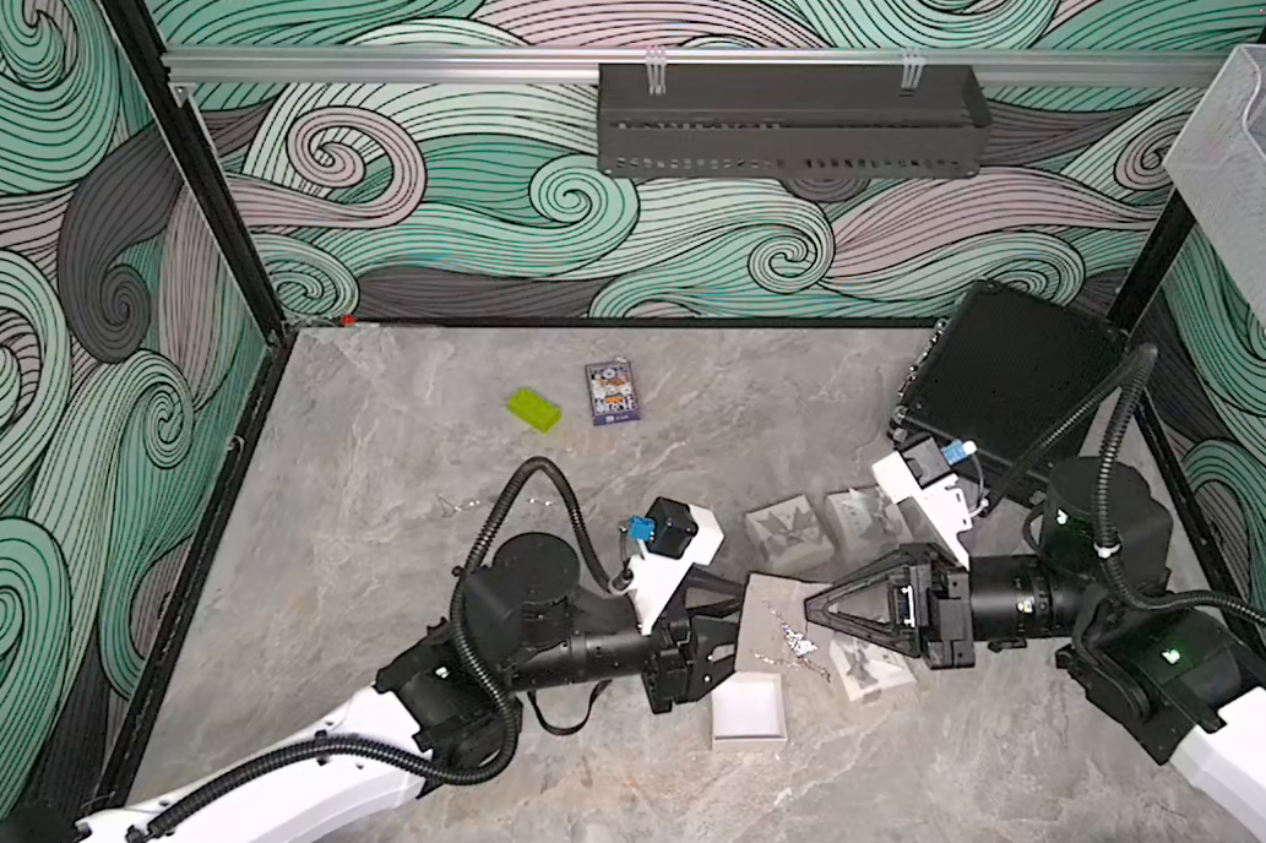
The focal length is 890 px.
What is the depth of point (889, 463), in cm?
60.1
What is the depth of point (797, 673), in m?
0.915
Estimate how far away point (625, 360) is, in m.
1.178
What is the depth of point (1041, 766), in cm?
85.5
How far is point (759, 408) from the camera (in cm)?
115.2
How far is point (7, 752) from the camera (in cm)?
77.2
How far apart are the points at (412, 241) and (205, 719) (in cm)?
60.8
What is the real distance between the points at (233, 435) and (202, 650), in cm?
33.4
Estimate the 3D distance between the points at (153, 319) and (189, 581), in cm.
30.8
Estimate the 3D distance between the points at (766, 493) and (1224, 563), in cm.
54.6
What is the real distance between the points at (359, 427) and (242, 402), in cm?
20.1
